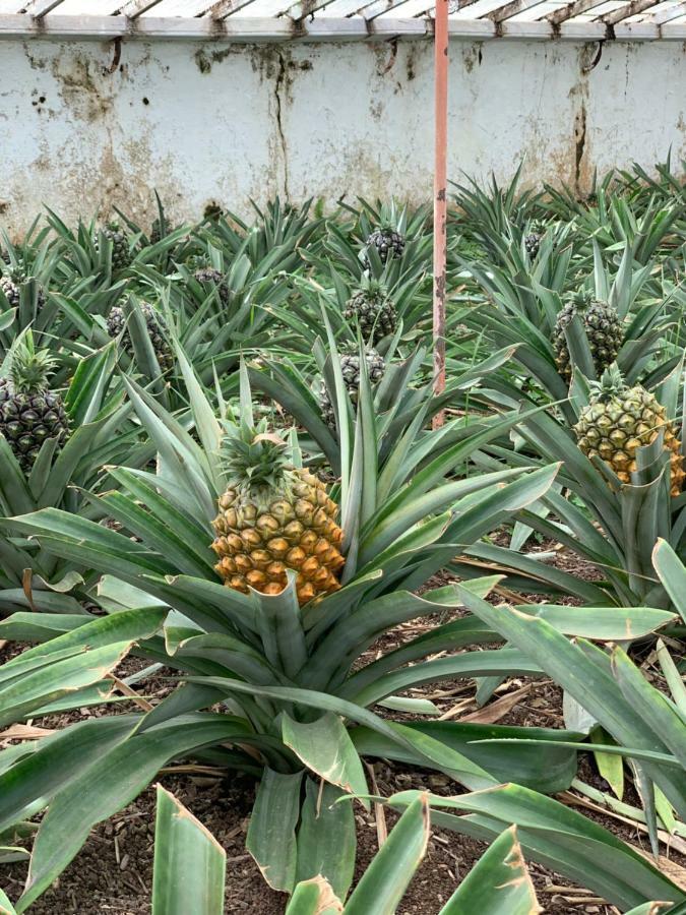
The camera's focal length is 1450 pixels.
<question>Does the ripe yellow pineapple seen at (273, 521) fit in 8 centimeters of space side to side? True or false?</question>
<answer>False</answer>
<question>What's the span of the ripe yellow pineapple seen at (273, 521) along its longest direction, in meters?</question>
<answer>0.177 meters</answer>
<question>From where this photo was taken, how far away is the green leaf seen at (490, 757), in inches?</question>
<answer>54.7 inches</answer>
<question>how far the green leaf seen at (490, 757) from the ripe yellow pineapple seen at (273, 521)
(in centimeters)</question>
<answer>31.0 centimeters</answer>
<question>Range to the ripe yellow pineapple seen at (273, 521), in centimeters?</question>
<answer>135.1 centimeters</answer>
